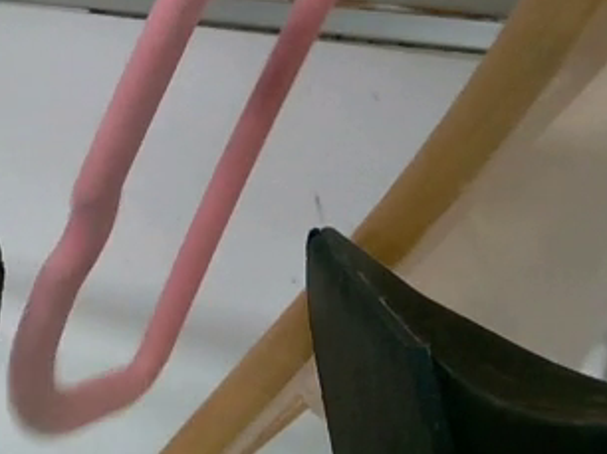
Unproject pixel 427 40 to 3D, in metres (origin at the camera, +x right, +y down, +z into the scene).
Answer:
(0.085, -0.130, 0.553)

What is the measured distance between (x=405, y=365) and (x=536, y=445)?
0.103 ft

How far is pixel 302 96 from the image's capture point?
55.4 centimetres

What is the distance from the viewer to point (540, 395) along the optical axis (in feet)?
0.257

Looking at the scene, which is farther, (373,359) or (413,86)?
(413,86)

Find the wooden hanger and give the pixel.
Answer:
[532,32]

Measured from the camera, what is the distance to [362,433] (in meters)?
0.110

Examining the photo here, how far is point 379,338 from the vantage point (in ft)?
0.327

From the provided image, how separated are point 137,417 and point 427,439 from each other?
462 mm

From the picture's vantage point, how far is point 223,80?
1.862 ft

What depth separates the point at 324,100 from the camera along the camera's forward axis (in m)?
0.550

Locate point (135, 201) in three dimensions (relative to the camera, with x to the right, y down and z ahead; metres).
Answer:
(-0.120, -0.018, 0.554)

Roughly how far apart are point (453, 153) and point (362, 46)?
0.438 metres

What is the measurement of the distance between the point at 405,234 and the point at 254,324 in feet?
1.258

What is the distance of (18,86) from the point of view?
1.958 feet

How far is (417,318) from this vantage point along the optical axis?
4.03 inches

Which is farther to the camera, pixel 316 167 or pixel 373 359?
pixel 316 167
